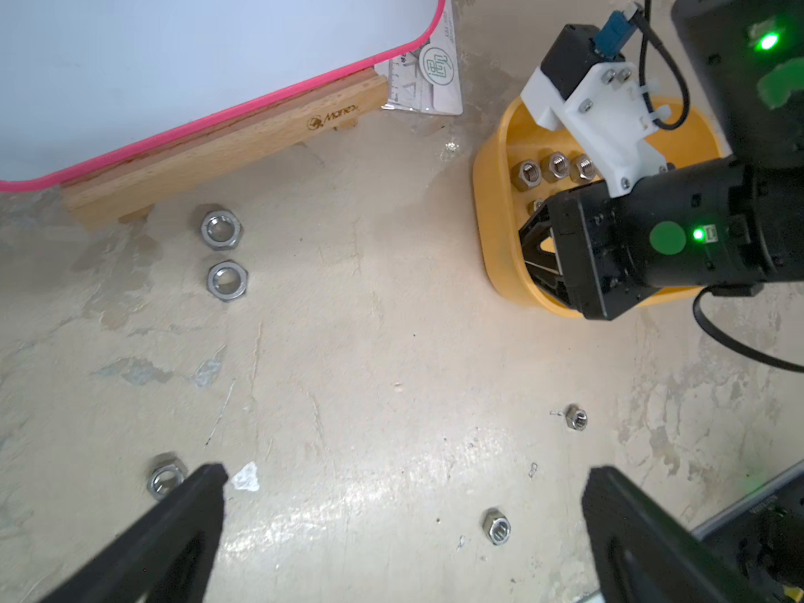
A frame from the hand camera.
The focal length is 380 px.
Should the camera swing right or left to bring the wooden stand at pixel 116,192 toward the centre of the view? left
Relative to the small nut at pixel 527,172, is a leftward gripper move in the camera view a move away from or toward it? away from
